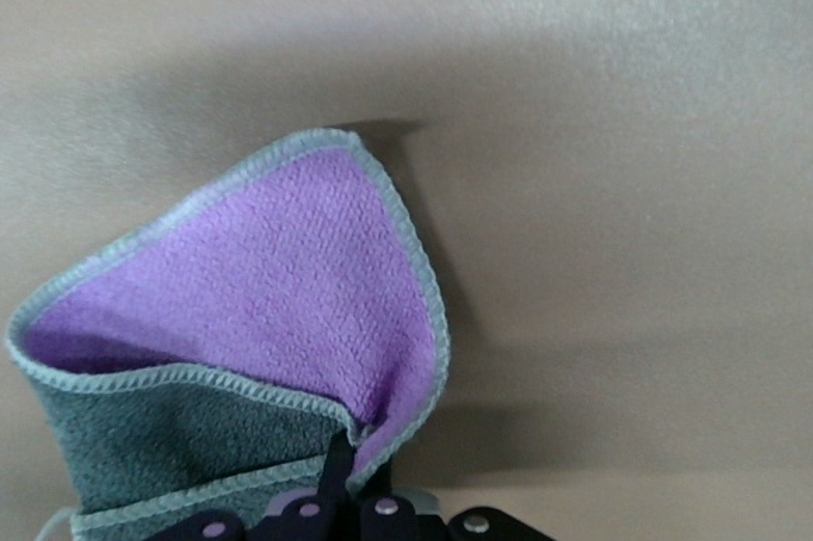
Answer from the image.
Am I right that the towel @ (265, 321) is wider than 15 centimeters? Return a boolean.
False
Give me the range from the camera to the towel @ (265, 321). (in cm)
Approximately 14.6 centimeters
